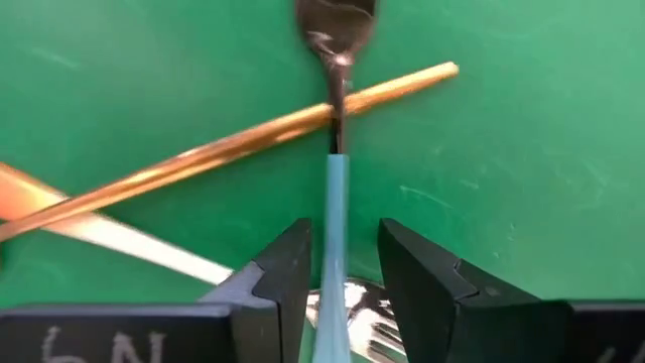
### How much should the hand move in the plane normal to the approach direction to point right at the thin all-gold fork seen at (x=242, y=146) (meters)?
The sideways and vertical offset from the gripper's axis to the thin all-gold fork seen at (x=242, y=146) is 0.036 meters to the left and 0.029 meters up.

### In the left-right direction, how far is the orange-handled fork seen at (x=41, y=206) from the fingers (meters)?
That's 0.100 meters to the left.

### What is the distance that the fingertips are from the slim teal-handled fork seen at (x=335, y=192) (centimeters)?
The fingertips are 1.6 centimeters from the slim teal-handled fork seen at (x=335, y=192).

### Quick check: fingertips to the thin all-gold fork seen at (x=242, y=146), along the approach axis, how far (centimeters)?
Still 0.7 centimeters.

